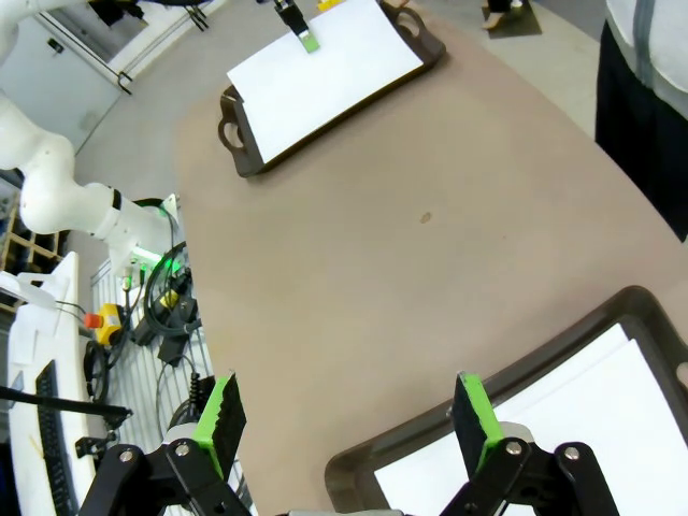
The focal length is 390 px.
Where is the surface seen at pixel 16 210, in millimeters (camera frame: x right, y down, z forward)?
(-2781, -500, 2375)

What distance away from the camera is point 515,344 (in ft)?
1.201

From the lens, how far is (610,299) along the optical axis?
31.5cm

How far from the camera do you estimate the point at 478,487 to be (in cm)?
7.7

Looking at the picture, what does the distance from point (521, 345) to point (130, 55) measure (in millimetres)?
4733

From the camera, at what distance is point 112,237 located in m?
0.747

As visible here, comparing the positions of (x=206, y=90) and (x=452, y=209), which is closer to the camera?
(x=452, y=209)

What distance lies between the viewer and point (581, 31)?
142.2 centimetres

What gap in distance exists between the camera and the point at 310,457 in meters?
0.414

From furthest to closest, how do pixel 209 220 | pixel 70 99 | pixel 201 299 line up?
1. pixel 70 99
2. pixel 209 220
3. pixel 201 299

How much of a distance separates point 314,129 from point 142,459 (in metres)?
0.546

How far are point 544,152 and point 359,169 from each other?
25.2 centimetres

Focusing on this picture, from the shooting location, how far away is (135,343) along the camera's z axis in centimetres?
77.7

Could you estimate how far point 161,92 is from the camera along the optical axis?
119.94 inches

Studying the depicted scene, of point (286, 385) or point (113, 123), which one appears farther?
point (113, 123)

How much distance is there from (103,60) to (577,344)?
484.3cm

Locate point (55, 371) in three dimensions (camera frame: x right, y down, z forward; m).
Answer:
(-0.827, 0.289, 0.850)

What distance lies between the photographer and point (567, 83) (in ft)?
4.508

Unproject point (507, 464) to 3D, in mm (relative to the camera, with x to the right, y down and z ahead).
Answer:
(40, 49, 83)

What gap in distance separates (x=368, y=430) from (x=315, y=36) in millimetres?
737

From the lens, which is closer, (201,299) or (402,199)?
(402,199)

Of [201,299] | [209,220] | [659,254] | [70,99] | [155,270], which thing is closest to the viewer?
[659,254]

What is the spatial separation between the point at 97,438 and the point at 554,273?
3.192 ft
